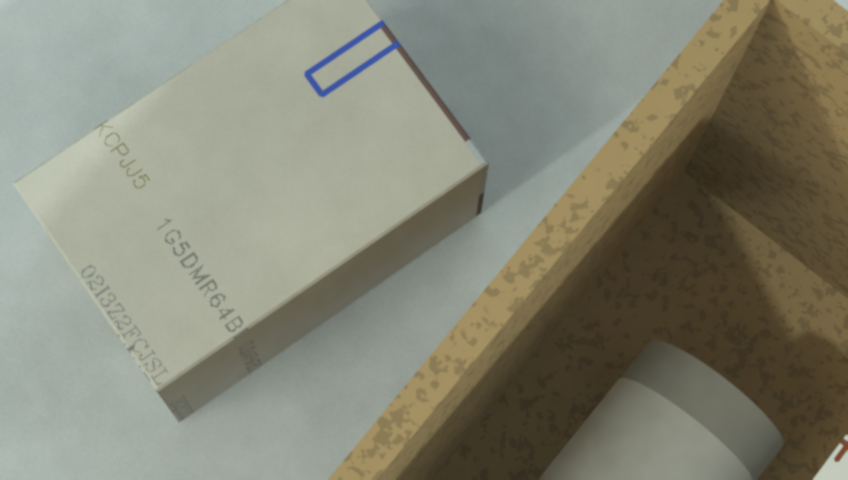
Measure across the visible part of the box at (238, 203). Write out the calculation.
True size ~ 11.6 cm
Endpoints: (96, 302), (423, 76)
Apparent size = sqrt((423 - 96)**2 + (302 - 76)**2) = 397 px
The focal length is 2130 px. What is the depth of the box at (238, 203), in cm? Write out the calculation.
Distance = focal length * true size / apparent size = 2130 * 11.6 / 397 = 62.2 cm
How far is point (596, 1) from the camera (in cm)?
69.8
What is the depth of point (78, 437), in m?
0.66
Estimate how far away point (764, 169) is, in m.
0.63
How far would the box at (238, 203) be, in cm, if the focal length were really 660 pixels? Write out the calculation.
Distance = focal length * true size / apparent size = 660 * 11.6 / 397 = 19.3 cm
